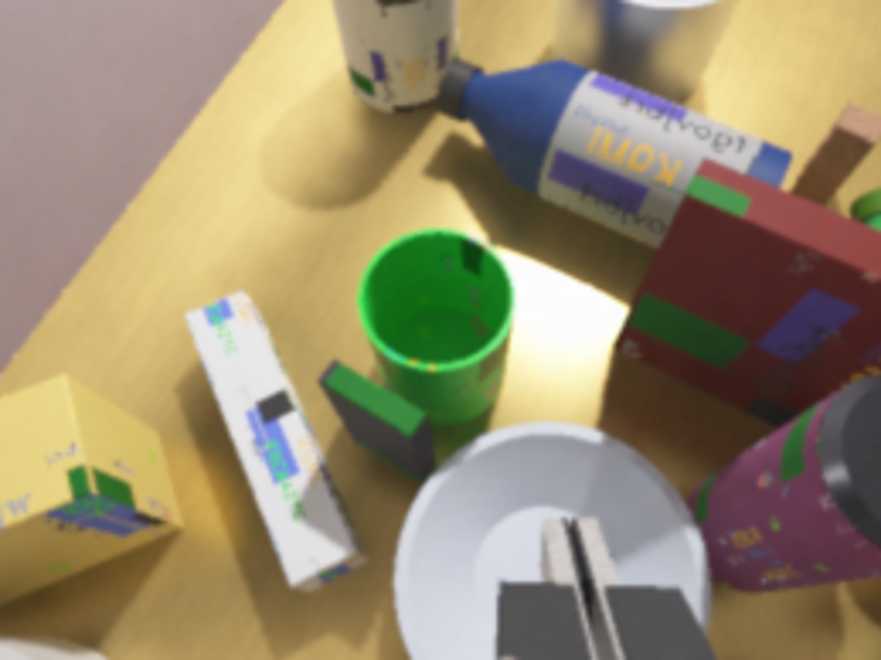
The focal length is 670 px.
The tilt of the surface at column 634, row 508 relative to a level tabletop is 49°.
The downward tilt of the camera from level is 66°.
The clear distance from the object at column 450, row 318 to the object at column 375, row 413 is 0.5 in.
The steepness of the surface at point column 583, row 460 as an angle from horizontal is 49°.
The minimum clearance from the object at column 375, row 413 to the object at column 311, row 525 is 0.6 in.
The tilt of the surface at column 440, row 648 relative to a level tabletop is 48°.
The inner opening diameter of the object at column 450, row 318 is 2.3 in.
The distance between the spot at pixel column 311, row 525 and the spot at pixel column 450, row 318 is 4.8 in.
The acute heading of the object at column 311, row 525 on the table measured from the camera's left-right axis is 64°.
